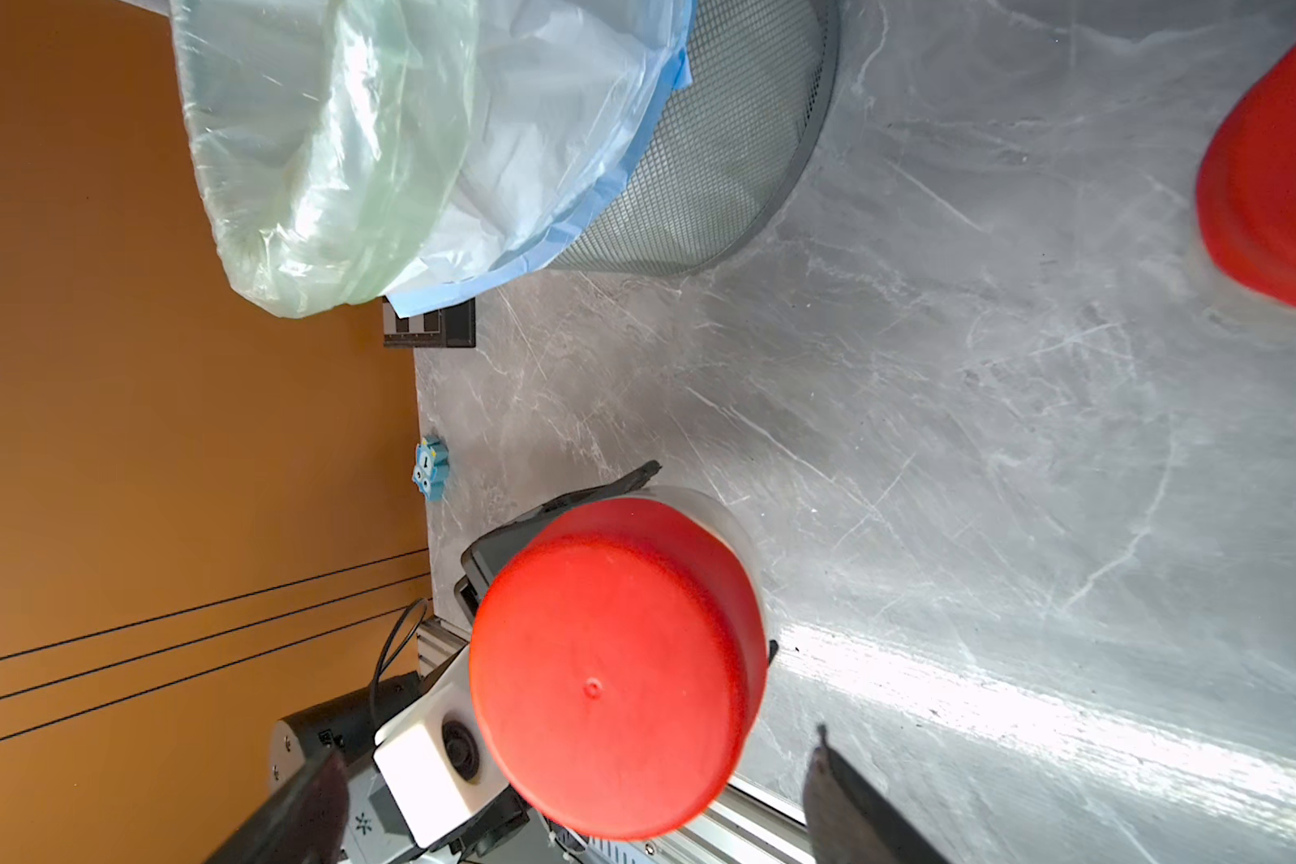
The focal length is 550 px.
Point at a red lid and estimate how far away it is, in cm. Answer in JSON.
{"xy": [616, 663], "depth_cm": 11.4}
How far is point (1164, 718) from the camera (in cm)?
24.9
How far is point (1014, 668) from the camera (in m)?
0.288
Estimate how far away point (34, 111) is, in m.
0.522
